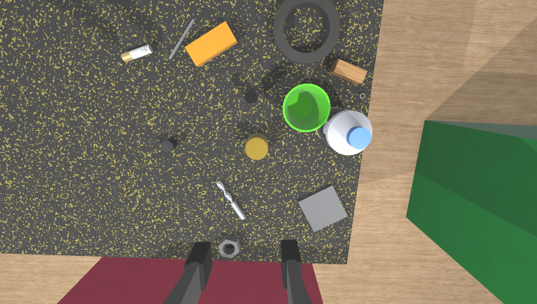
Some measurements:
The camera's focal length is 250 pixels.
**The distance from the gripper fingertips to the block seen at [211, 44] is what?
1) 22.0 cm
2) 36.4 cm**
2

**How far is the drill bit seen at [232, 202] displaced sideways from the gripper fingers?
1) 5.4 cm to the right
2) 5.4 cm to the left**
2

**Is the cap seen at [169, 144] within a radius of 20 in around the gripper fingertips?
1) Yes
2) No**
1

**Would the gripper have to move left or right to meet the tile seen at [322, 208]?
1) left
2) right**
2

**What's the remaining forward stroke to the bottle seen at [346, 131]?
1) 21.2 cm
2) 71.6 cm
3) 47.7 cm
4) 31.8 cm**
1

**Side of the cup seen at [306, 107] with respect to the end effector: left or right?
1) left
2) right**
2

